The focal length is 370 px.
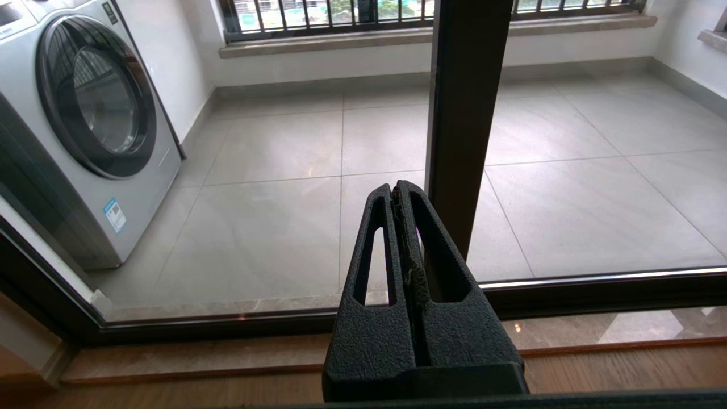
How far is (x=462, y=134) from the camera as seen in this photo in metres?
0.592

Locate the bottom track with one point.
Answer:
(567,287)
